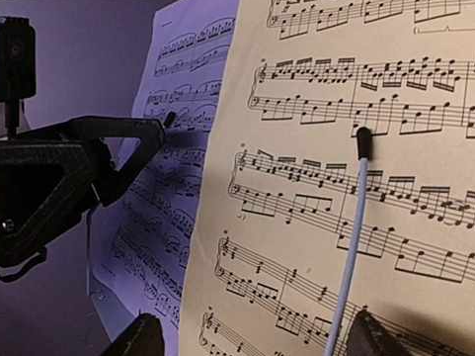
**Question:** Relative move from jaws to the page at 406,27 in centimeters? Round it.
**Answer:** 6 right / 9 up / 7 forward

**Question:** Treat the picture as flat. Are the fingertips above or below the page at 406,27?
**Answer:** below

